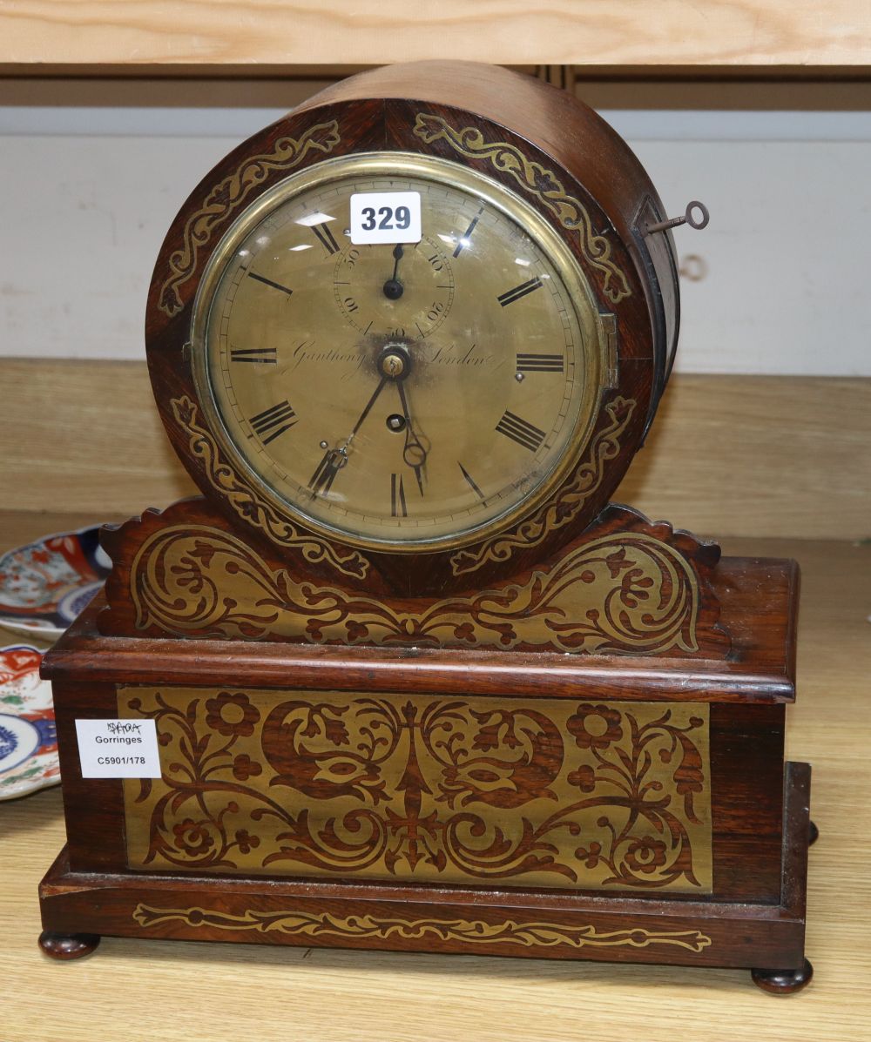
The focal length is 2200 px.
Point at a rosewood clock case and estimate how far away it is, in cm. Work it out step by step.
Location: (442, 662)
Opposite edges: (435, 63), (448, 951)
Size in pixels = √((448 − 435)² + (951 − 63)²) = 888 px
Real size ≈ 46.3 cm
Distance from the camera = focal length × real size / size in pixels = 2200 × 46.3 / 888 = 114.7 cm
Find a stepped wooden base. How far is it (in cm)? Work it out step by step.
Location: (447, 915)
Opposite edges: (45, 910), (801, 920)
Size in pixels = √((801 − 45)² + (920 − 910)²) = 756 px
Real size ≈ 40.1 cm
Distance from the camera = focal length × real size / size in pixels = 2200 × 40.1 / 756 = 116.7 cm
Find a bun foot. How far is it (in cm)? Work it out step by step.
Location: (783, 979)
Opposite edges: (753, 983), (813, 975)
Size in pixels = √((813 − 753)² + (983 − 975)²) = 61 px
Real size ≈ 3.1 cm
Distance from the camera = focal length × real size / size in pixels = 2200 × 3.1 / 61 = 111.8 cm
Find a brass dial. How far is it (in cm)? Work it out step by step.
Location: (399, 353)
Opposite edges: (201, 285), (590, 422)
Size in pixels = √((590 − 201)² + (422 − 285)²) = 412 px
Real size ≈ 20.6 cm
Distance from the camera = focal length × real size / size in pixels = 2200 × 20.6 / 412 = 110.0 cm
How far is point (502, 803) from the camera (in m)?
1.16
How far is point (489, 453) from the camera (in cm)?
111.2
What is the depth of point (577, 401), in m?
1.09
